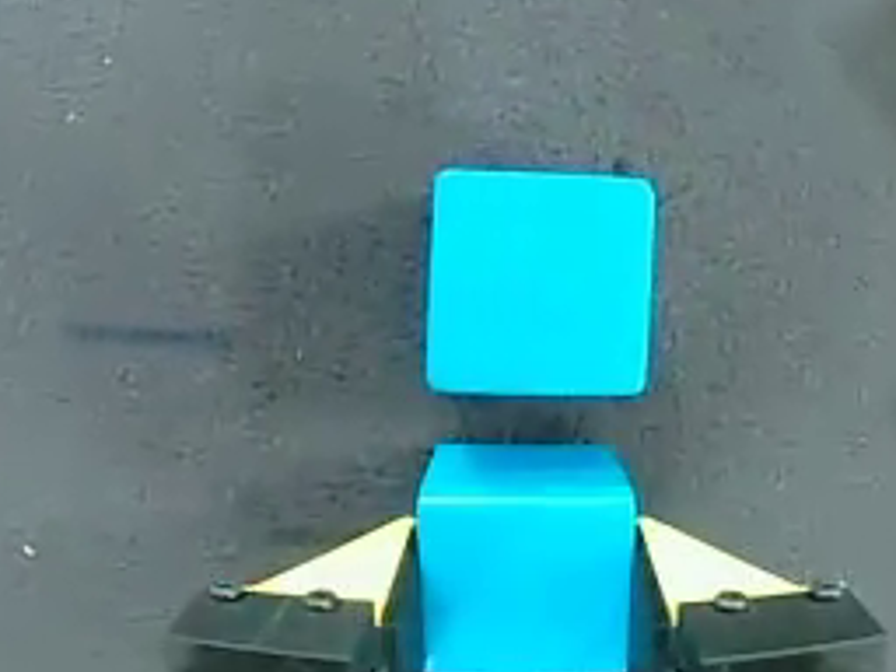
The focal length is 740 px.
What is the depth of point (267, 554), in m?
0.124
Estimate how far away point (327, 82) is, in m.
0.127
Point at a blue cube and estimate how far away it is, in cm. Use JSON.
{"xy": [540, 253], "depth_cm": 9.9}
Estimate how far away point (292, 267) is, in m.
0.126
